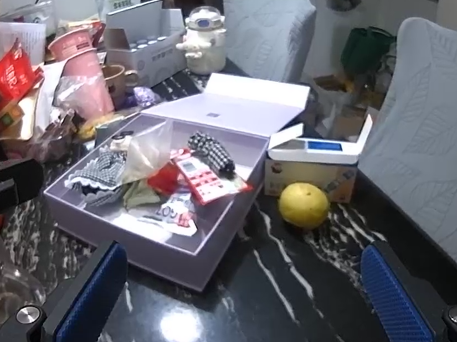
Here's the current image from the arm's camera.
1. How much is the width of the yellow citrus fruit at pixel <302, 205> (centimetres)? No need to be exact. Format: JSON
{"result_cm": 6}
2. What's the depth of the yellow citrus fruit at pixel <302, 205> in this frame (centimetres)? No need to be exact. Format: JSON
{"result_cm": 37}
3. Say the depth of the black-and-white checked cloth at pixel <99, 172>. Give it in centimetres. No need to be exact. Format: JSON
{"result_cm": 41}
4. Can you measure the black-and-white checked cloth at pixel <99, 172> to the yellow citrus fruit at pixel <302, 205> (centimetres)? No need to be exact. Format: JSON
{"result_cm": 25}
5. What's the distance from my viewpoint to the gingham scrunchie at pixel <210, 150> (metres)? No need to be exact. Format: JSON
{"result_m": 0.40}
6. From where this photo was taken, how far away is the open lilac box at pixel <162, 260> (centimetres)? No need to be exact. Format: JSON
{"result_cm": 32}
